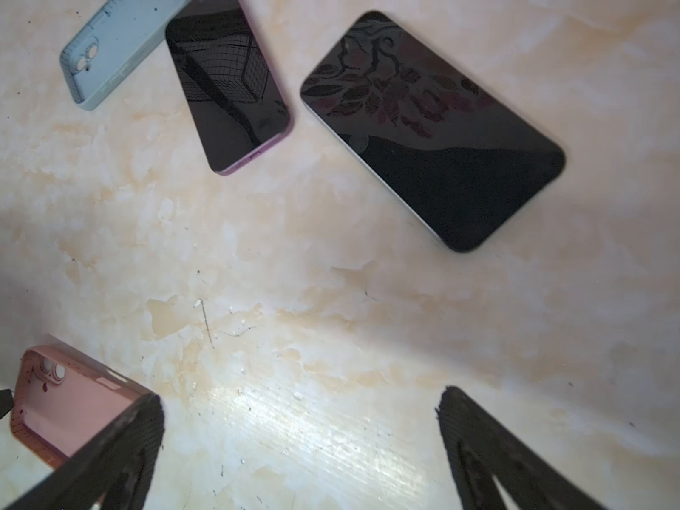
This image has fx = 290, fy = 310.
Moving the grey-blue case @ <122, 32> toward the phone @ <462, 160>: up or down, as seen in the picture? -> down
Would the phone need to travel left to come in line with the gripper, which stays still? Return a boolean. -> true
Using the phone as the baseline, is the grey-blue case @ <122, 32> closer to the camera or farther from it? -> farther
Left or right: which way does the grey-blue case @ <122, 32> travel to reach the phone in this shot? -> right
